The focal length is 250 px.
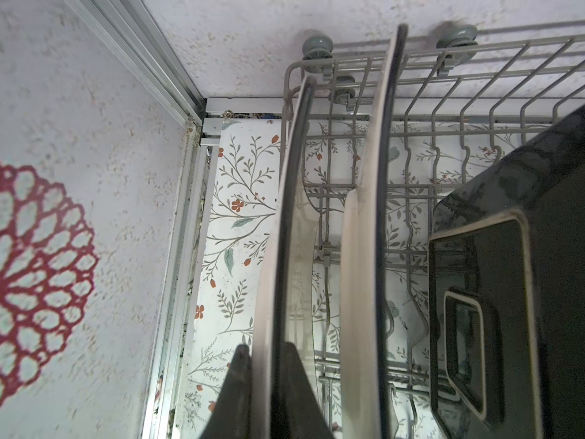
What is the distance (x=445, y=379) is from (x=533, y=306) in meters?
0.144

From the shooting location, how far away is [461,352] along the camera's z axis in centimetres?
17.4

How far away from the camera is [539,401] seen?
103 mm

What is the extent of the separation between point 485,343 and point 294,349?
11.5 centimetres

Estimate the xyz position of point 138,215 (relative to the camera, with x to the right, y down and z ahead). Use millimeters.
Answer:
(-193, -5, 289)

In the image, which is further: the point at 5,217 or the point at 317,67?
the point at 317,67

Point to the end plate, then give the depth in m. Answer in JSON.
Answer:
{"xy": [282, 235], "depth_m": 0.072}

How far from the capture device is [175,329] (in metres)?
0.323

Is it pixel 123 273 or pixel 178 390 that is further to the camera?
pixel 178 390

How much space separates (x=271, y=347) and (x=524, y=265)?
0.110 meters

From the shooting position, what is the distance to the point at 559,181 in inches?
4.03

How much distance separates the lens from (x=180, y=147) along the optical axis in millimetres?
366

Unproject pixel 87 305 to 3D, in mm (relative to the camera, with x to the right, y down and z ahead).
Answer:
(-207, 81, 228)

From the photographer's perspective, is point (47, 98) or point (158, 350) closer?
point (47, 98)

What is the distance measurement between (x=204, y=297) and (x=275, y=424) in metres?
0.262

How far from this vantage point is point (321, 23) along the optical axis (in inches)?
9.49

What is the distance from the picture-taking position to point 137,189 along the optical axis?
0.284 metres

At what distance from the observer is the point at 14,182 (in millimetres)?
159
